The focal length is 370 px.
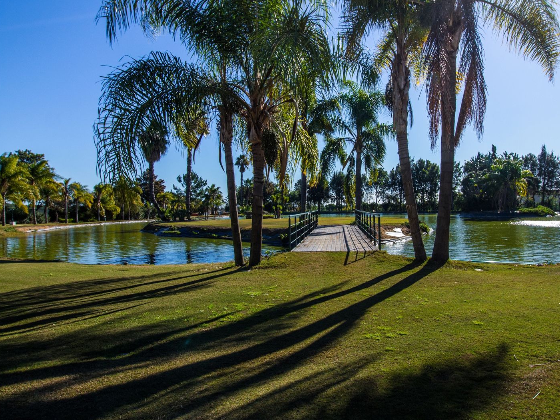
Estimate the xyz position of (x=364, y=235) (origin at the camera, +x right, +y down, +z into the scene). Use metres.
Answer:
(3.82, 1.15, 16.31)

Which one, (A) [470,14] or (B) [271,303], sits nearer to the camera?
(B) [271,303]

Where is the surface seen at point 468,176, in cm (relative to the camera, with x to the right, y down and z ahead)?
(3858, -677, 7194)

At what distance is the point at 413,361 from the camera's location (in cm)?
339

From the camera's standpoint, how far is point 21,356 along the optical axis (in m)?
3.79

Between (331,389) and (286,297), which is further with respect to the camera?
(286,297)

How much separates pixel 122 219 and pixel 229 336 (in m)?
72.2

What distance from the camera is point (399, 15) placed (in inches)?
333

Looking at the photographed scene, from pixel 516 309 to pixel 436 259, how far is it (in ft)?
13.9

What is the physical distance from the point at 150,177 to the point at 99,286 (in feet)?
27.0

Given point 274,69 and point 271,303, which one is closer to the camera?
point 271,303

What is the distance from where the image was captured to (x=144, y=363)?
142 inches

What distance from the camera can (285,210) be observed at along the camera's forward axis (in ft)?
234

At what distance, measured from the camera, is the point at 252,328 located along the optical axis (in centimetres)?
468

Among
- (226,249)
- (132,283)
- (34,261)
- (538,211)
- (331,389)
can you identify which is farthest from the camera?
(538,211)

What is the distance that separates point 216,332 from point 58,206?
69.8 metres

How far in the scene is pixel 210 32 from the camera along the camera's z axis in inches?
334

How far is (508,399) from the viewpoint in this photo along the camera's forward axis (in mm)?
2592

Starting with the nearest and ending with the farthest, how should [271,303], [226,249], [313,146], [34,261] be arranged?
[271,303] < [313,146] < [34,261] < [226,249]

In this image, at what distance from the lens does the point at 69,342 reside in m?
4.21

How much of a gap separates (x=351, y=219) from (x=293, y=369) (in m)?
28.0

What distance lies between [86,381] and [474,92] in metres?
9.54

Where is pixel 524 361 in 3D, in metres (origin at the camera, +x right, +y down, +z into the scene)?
(2.25, 1.40, 3.19)
